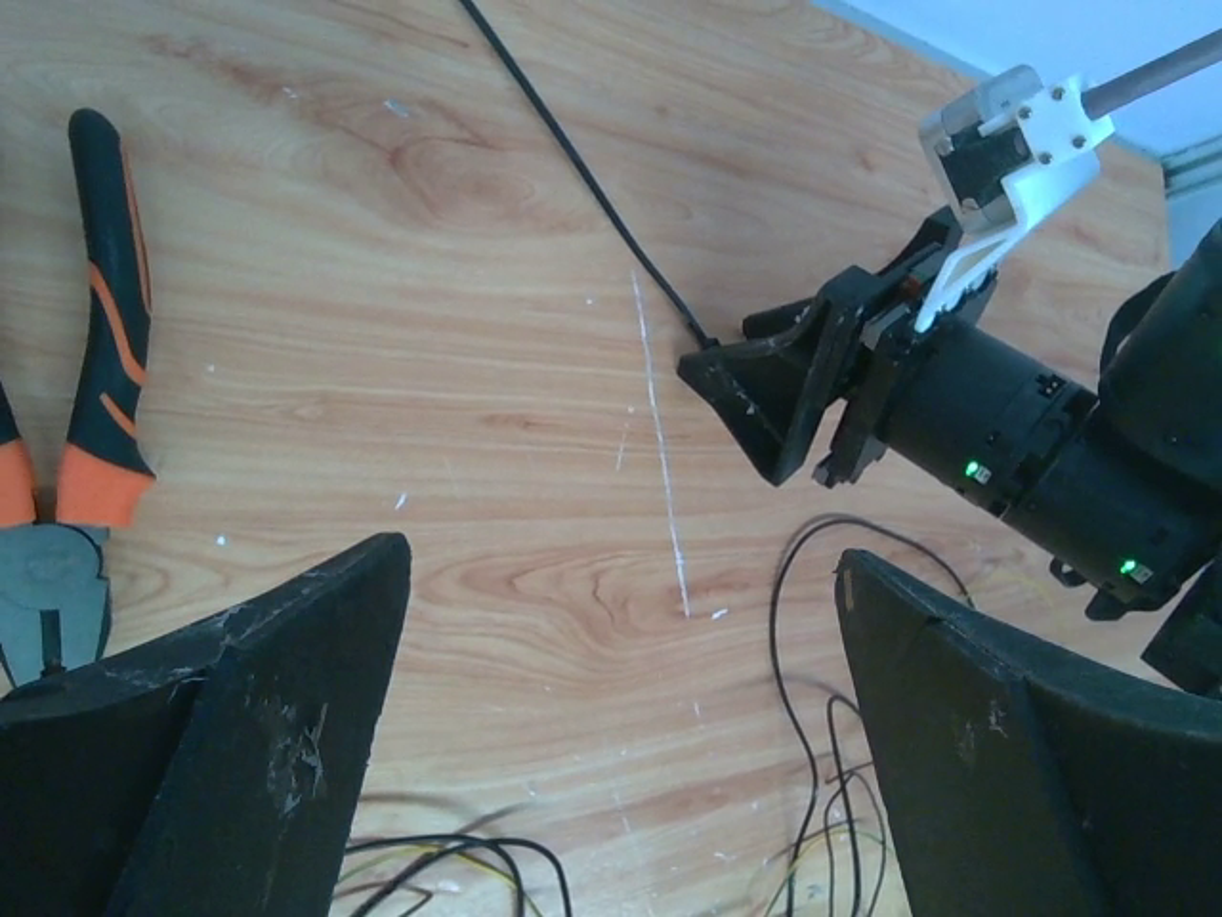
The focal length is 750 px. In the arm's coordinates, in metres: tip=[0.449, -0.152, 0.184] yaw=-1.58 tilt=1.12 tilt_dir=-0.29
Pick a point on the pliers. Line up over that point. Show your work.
Pliers: at (52, 577)
Going straight down, the gripper lands at: (413, 570)
Offset right in the image ≈ -0.114 m
Offset up in the image ≈ -0.007 m
Image right, in the arm's axes = (cos(yaw), sin(yaw)) = (cos(-1.58), sin(-1.58)) = (-0.009, -1.000)
Image up, in the arm's axes = (-sin(yaw), cos(yaw)) = (1.000, -0.009)
Move = offset right · image right + offset up · image up = -0.114 · (-0.009, -1.000) + (-0.007) · (1.000, -0.009) = (-0.006, 0.114) m
Target = tip + move = (0.449, -0.152) + (-0.006, 0.114) = (0.443, -0.038) m
Distance to move = √((-0.006)² + 0.114²) = 0.114 m
Lined up to begin with (within 0.02 m)? 0.114 ≥ 0.02, so no
